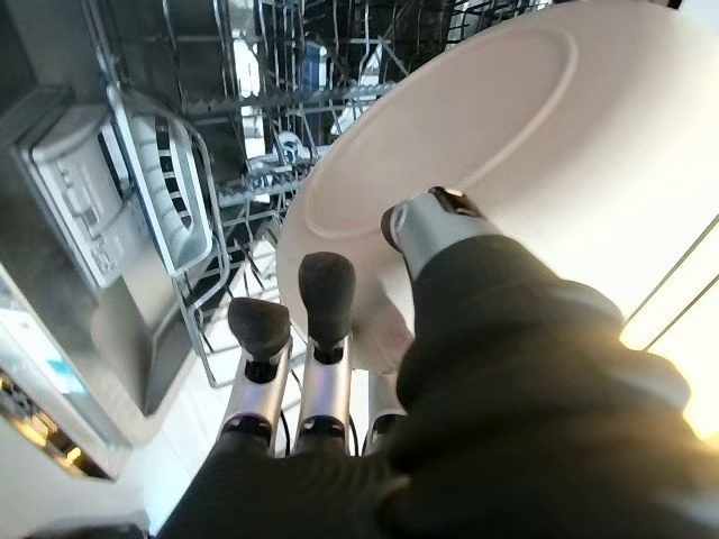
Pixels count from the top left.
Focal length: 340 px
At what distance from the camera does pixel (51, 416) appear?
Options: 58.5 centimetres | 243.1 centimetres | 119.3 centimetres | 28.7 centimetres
28.7 centimetres
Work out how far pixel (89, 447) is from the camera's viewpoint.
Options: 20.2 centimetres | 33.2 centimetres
33.2 centimetres
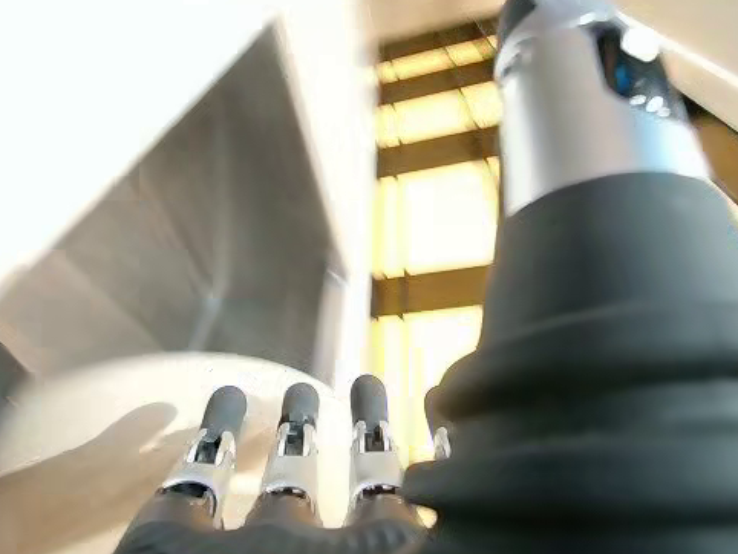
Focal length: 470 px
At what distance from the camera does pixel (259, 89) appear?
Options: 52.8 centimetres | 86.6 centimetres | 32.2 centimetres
52.8 centimetres
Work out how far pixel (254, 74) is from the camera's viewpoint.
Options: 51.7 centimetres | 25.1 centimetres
51.7 centimetres
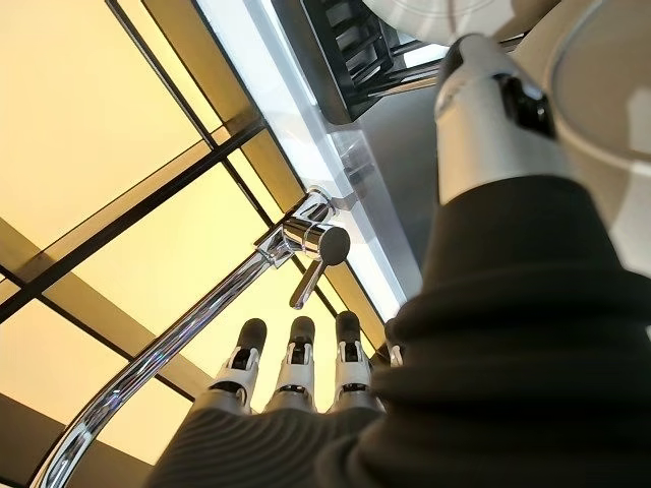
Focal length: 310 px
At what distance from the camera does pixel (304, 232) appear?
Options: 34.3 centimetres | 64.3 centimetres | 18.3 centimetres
34.3 centimetres
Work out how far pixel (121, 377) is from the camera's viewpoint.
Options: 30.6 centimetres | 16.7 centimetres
30.6 centimetres
